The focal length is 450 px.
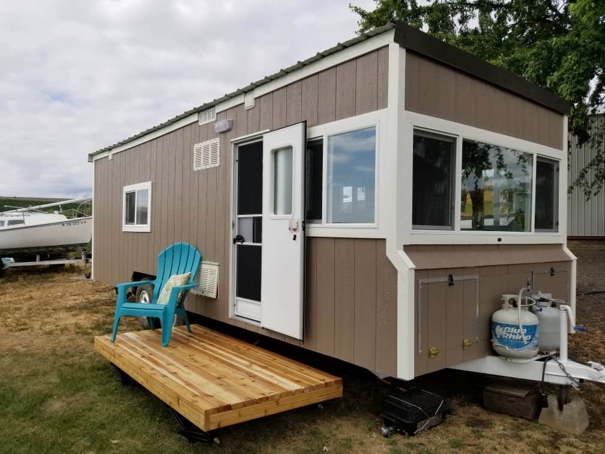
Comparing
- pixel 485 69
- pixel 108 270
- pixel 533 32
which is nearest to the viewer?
pixel 485 69

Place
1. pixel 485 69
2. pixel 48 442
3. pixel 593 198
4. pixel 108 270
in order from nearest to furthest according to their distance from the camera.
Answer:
pixel 48 442 < pixel 485 69 < pixel 108 270 < pixel 593 198

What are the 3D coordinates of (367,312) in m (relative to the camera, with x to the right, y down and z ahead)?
(0.43, 0.57, 2.99)

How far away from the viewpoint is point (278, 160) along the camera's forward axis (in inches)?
149

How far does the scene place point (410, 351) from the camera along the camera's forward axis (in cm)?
276

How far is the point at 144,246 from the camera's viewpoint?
609 centimetres

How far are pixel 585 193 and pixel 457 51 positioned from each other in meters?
8.06

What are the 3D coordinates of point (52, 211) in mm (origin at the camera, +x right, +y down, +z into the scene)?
(-8020, -491, 14453)

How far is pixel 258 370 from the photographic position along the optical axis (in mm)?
3283

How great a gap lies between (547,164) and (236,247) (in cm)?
310

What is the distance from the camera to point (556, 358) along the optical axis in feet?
10.3

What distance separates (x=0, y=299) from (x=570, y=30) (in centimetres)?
1190

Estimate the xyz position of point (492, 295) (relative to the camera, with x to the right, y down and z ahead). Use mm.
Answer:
(1432, 514, 3396)

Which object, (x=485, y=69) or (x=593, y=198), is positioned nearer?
(x=485, y=69)

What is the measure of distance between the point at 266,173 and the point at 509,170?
6.84 feet

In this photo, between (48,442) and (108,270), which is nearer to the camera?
(48,442)

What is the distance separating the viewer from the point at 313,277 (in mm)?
3416

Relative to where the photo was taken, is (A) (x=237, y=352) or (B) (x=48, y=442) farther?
(A) (x=237, y=352)

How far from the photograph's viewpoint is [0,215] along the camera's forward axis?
488 inches

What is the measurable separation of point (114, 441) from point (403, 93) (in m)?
2.91

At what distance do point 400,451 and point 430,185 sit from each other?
174 cm

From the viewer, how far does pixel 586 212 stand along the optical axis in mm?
11789

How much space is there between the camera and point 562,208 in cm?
443
